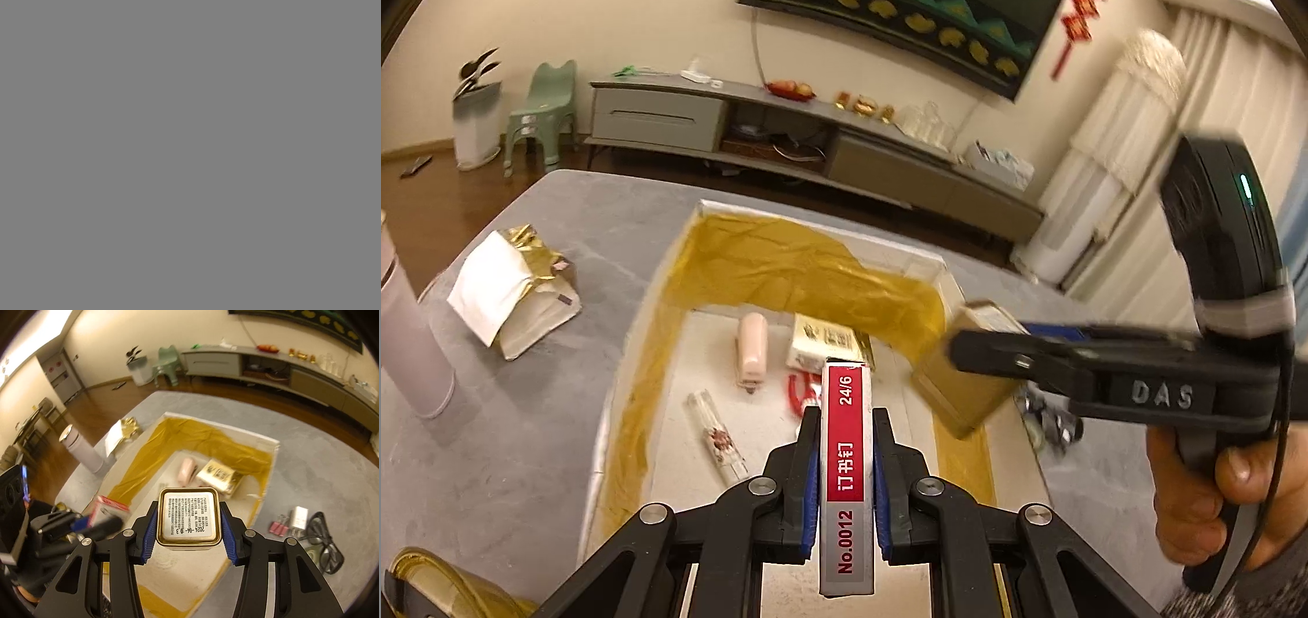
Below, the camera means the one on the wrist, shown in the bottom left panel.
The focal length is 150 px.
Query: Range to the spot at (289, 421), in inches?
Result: Roughly 14.1in.
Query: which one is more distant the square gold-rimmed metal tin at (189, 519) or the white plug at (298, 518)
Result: Farther: the white plug
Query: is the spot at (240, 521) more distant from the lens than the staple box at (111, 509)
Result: no
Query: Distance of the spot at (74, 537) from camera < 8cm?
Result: no
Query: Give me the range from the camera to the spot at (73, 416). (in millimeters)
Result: I'd estimate 2333mm.
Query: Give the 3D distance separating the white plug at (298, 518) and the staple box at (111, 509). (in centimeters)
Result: Approximately 29.4cm.
